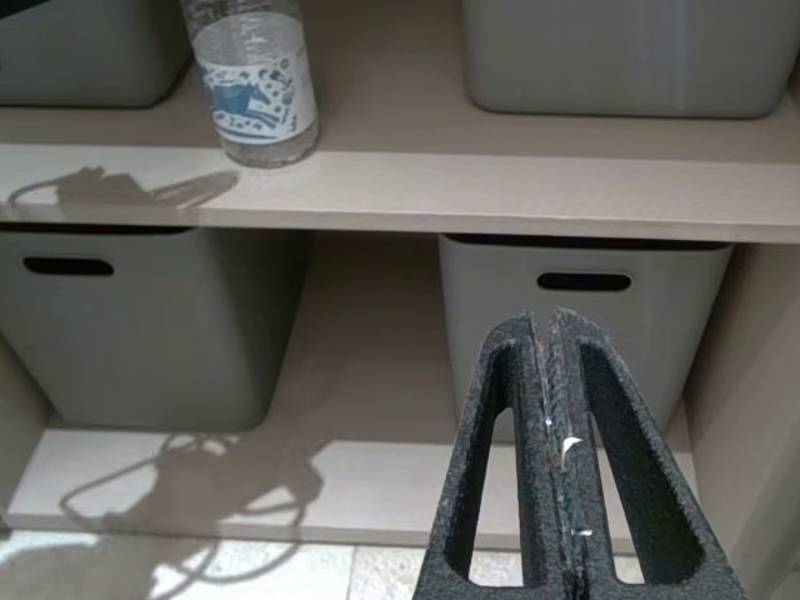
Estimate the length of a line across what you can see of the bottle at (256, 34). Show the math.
Real size ≈ 7.0 cm
Opposite edges: (191, 46), (303, 26)
Size in the image = √((303 - 191)² + (46 - 26)²) = 114 px
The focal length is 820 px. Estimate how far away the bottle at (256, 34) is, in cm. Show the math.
Distance from the camera = focal length × real size / size in the image = 820 × 7.0 / 114 = 50.4 cm
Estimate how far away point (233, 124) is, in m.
0.540
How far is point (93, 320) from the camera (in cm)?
77.0
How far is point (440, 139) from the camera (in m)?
0.590
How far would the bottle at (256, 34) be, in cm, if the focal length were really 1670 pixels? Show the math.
Distance from the camera = focal length × real size / size in the image = 1670 × 7.0 / 114 = 102.5 cm
